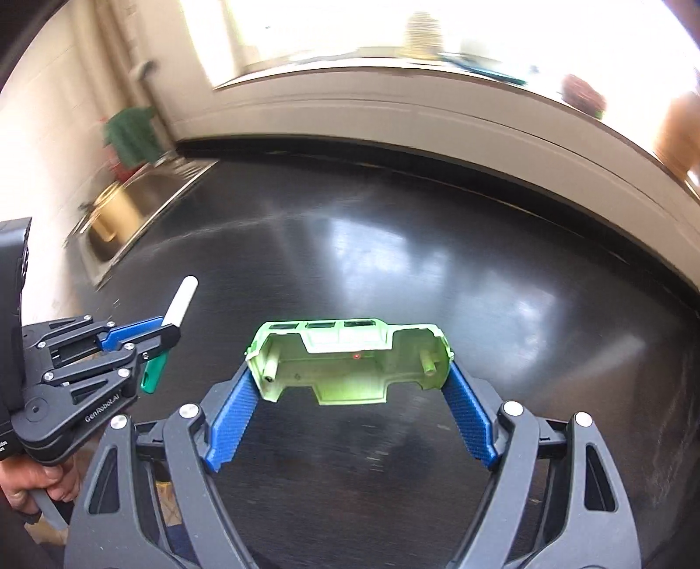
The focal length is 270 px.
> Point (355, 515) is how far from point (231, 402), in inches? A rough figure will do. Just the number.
6
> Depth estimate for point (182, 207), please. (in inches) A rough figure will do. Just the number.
15
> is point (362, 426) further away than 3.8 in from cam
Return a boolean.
true
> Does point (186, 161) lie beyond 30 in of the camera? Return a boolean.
false
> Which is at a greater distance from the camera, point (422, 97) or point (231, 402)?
point (422, 97)
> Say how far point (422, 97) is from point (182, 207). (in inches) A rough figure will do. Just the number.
16
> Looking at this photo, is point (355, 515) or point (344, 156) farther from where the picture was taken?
point (344, 156)
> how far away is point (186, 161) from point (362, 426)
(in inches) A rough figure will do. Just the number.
25
